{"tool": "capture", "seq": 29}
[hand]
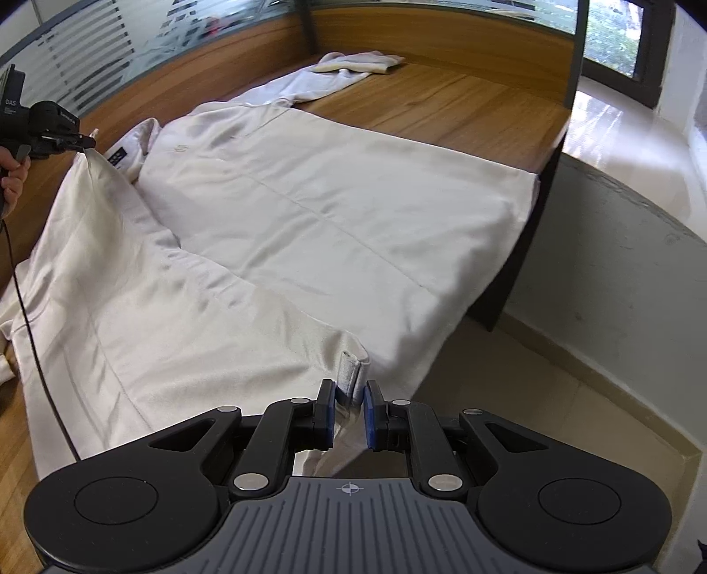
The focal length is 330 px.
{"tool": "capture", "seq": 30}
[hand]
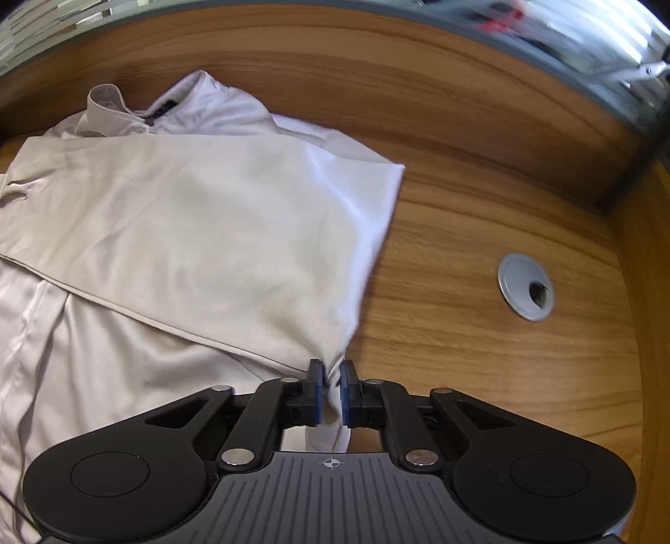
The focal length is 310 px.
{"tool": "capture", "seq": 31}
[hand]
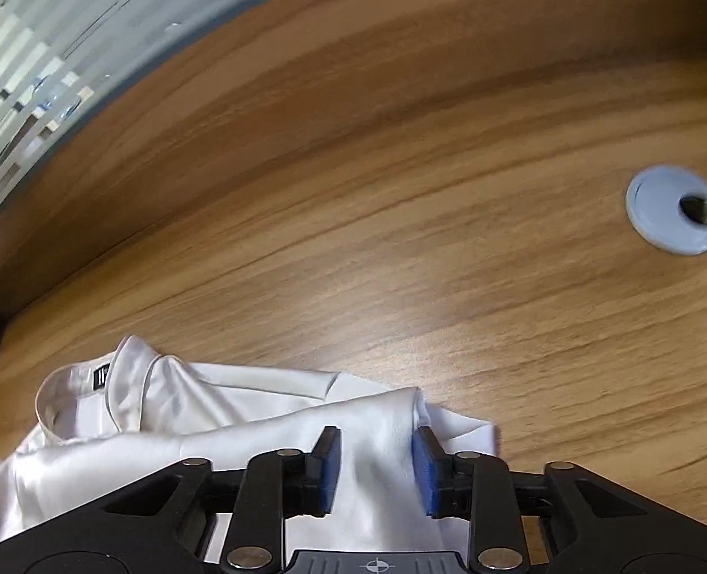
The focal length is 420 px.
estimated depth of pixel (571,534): 2 inches.
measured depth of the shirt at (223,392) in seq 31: 9 inches.
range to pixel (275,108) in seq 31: 11 inches.
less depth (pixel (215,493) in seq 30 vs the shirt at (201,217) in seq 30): Pixel (215,493) in seq 30.
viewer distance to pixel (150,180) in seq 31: 13 inches.
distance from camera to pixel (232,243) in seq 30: 7 inches.
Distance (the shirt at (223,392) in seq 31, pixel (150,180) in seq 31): 8 inches.
